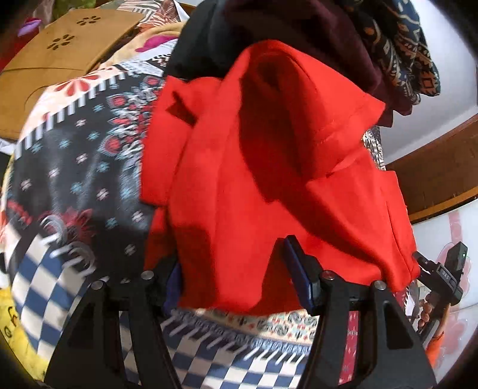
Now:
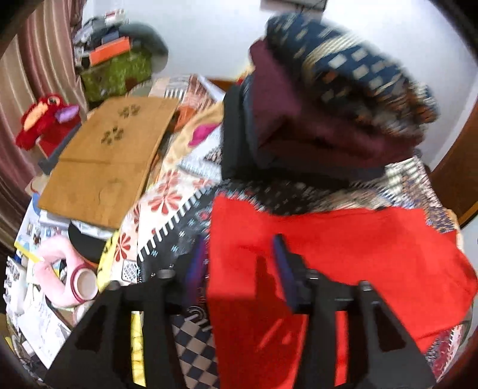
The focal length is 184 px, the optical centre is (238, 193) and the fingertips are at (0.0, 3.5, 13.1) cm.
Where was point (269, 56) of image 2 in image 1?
out of view
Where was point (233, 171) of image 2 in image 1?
[178, 71]
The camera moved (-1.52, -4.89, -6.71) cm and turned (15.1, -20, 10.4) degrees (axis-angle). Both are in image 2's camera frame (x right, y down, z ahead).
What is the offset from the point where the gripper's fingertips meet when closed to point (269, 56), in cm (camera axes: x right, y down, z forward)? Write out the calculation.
Same point in image 1: out of view, so can't triangulate
Depth by eye ~ 17.0 cm
Right of the camera ~ 3.7 cm
Down from the camera ~ -16.0 cm
From the fingertips = (right, down, depth) - fingertips = (3.7, -16.0, 17.0) - (0.0, 3.5, 13.1) = (3.7, -19.5, 3.9) cm
Between the fingers? no
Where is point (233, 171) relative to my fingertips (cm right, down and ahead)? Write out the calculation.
Same point in image 1: (178, 71)
Lens distortion: too large to triangulate
Depth by eye ~ 28.4 cm
Right of the camera = (x - centre x) * depth / focal length = (233 - 238) * 28.4 / 184 = -0.8 cm
Down from the camera = (y - centre y) * depth / focal length = (171 - 193) * 28.4 / 184 = -3.4 cm
From the fingertips = (right, down, depth) - fingertips = (-0.8, -3.4, 28.4) - (0.0, 3.5, 13.1) = (-0.8, -6.9, 15.3) cm
Between the fingers? no
